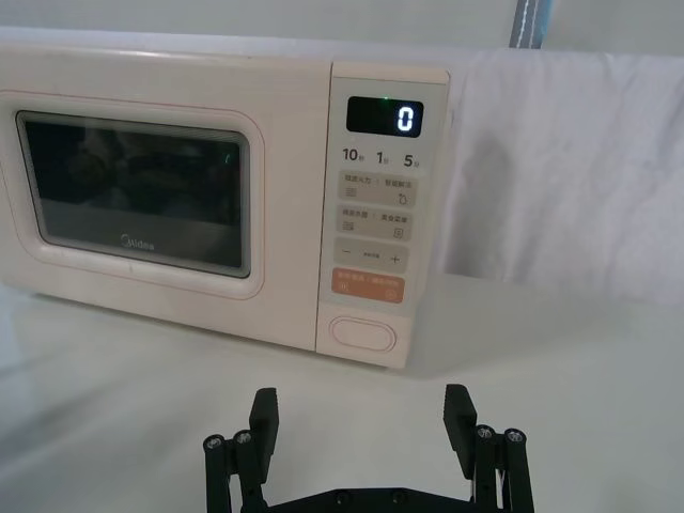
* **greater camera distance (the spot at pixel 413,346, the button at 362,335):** spot at pixel 413,346
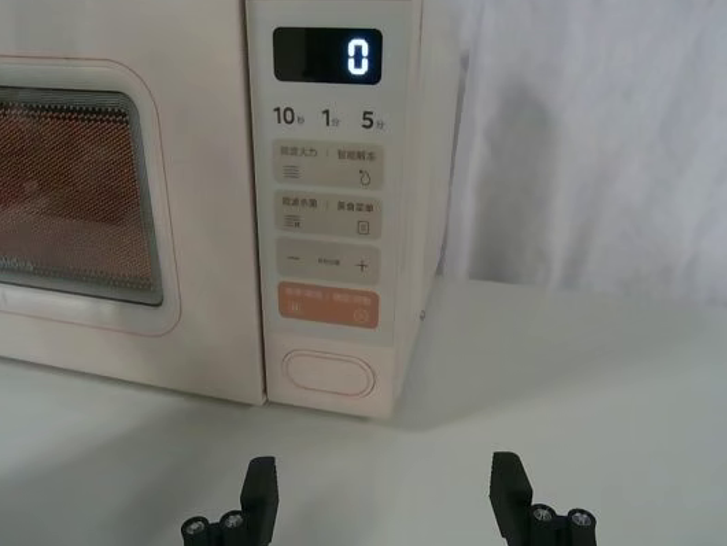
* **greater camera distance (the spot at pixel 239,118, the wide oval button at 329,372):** wide oval button at 329,372
